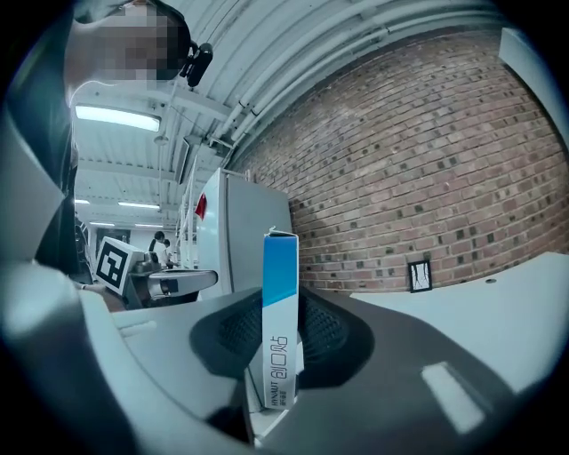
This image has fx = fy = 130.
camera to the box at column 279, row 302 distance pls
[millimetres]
85 millimetres

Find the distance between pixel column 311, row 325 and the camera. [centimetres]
7.9 centimetres

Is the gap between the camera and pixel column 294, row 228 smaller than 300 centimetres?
yes

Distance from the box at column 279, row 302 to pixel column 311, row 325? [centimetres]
2.8 centimetres

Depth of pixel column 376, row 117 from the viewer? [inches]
24.9 inches

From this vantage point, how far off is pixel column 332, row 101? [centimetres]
85.1 centimetres

